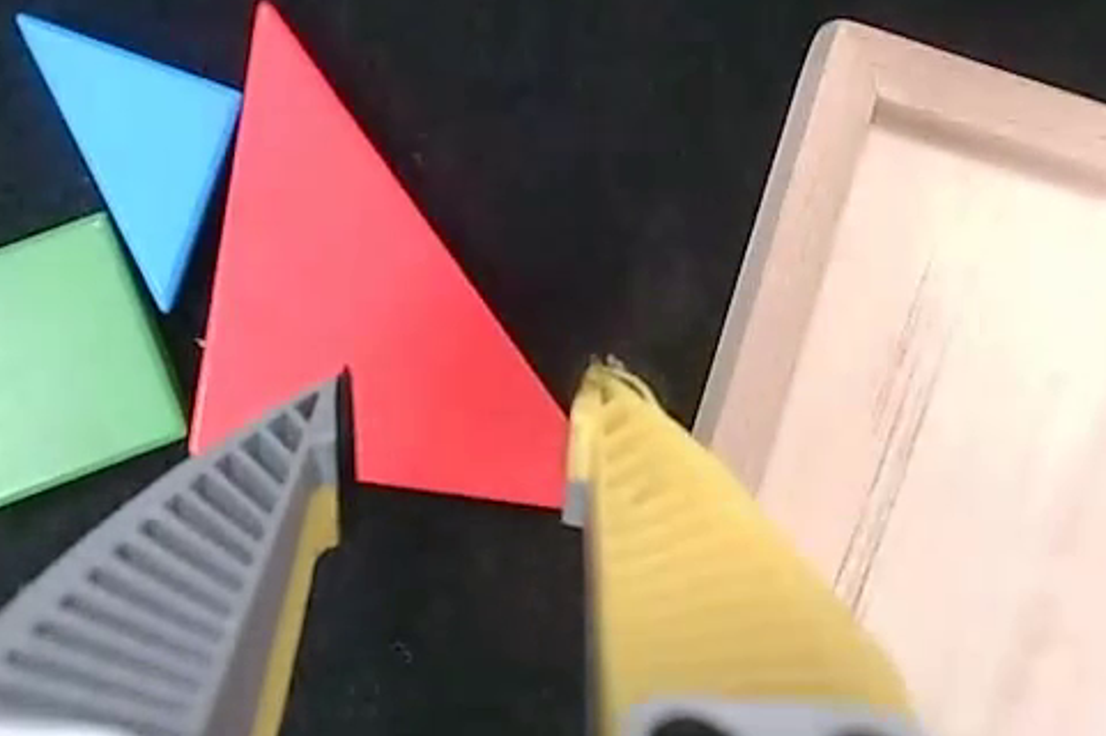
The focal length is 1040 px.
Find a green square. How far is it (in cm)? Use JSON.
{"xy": [33, 362], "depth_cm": 15.2}
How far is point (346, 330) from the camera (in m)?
0.154
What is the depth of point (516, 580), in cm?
16.7
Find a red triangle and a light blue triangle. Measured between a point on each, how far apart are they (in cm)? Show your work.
Red triangle: at (348, 309), depth ≈ 15.4 cm
Light blue triangle: at (141, 134), depth ≈ 15.2 cm
Gap across the image ≈ 3.9 cm
Depth gap = 15.4 - 15.2 = 0.2 cm
Total distance = sqrt(gap across the image^2 + depth gap^2) = sqrt(3.9^2 + 0.2^2) = 3.9 cm
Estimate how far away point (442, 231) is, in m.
0.164
